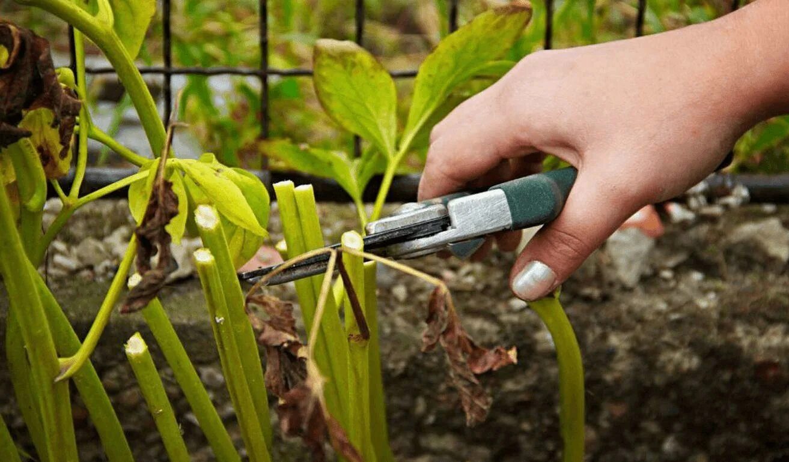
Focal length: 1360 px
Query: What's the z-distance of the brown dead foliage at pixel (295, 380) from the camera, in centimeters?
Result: 48.7
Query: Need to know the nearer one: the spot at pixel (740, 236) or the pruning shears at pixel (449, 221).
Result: pruning shears at pixel (449, 221)
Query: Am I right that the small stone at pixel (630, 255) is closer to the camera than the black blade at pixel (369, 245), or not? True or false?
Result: False
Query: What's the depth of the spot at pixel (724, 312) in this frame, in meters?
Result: 0.726
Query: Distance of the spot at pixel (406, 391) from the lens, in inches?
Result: 27.0
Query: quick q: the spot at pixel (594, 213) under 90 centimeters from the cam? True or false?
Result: True
